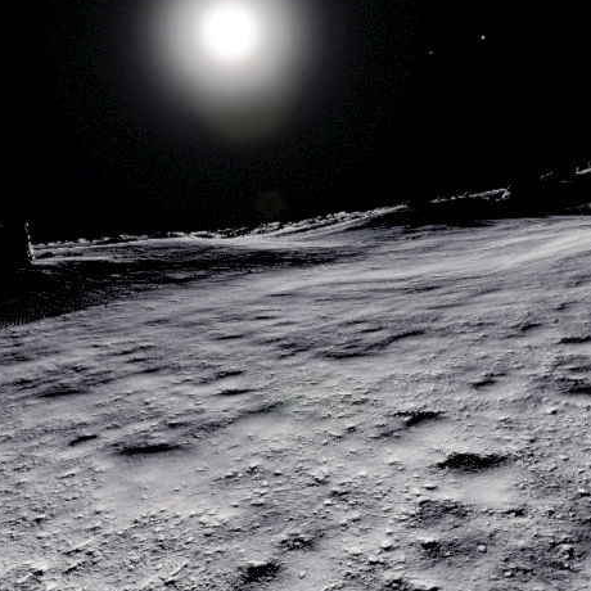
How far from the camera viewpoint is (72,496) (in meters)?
4.73

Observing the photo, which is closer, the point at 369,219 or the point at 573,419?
the point at 573,419

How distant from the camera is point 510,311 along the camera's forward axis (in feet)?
30.6

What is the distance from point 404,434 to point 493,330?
4310 mm

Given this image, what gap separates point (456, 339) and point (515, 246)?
1445 cm

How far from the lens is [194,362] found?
31.1 ft

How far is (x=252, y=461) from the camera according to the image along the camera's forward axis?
16.1ft

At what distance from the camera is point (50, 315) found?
17529 mm

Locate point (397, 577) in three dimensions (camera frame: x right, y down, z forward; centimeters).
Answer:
(70, 193, 311)

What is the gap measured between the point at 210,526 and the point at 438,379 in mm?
3983

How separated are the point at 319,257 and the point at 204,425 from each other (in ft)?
64.6

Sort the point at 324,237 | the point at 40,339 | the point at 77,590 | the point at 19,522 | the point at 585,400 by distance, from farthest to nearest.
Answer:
1. the point at 324,237
2. the point at 40,339
3. the point at 585,400
4. the point at 19,522
5. the point at 77,590

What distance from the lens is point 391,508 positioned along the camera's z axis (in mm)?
3824

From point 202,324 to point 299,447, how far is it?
8.63m

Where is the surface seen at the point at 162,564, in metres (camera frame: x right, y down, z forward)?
(-1.08, 2.14, 3.53)

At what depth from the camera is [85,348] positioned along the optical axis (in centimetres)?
1197

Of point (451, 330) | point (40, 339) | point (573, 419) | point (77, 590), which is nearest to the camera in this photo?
point (77, 590)

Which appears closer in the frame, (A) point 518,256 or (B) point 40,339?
(B) point 40,339

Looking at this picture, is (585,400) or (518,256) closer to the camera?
(585,400)

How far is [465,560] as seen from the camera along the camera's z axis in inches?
125

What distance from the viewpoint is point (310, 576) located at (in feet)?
10.6

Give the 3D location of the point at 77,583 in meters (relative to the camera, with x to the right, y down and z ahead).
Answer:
(-1.72, 2.25, 3.45)

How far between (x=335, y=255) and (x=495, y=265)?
1094 cm
